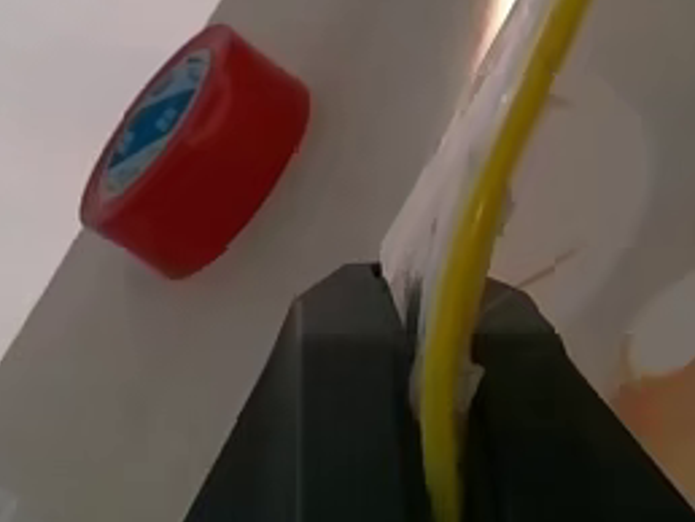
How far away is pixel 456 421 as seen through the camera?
0.07 metres

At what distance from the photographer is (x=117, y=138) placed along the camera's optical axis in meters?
0.59

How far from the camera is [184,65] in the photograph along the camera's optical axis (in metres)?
0.56

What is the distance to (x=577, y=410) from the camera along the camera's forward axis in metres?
0.07

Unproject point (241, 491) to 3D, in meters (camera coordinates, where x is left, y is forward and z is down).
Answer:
(0.007, 0.067, 0.014)

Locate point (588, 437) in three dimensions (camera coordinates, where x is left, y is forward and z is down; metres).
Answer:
(-0.015, 0.069, 0.011)

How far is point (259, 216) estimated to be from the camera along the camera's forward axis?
0.51 m

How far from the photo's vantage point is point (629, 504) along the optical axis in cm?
6.6

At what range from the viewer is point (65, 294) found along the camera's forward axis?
0.70 m

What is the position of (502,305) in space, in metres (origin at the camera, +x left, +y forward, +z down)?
(-0.011, 0.079, 0.003)

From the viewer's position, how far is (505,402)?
70 mm

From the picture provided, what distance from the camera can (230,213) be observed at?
1.713 ft
